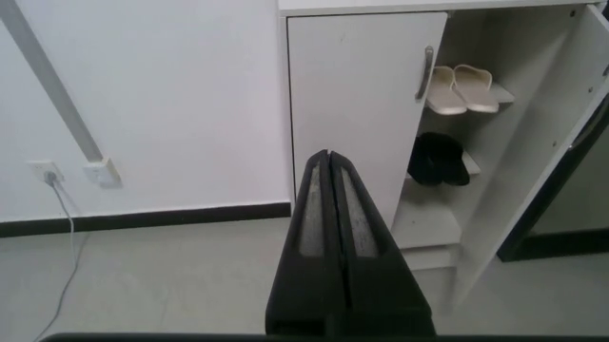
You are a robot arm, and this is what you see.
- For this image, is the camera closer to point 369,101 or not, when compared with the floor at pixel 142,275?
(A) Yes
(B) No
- A
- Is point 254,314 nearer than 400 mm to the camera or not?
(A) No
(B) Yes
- A
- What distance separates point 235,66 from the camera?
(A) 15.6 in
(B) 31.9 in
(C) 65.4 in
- B
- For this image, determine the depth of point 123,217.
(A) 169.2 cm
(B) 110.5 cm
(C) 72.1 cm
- B
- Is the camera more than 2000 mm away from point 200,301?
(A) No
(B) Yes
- A
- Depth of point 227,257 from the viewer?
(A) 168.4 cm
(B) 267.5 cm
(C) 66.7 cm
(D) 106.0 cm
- D
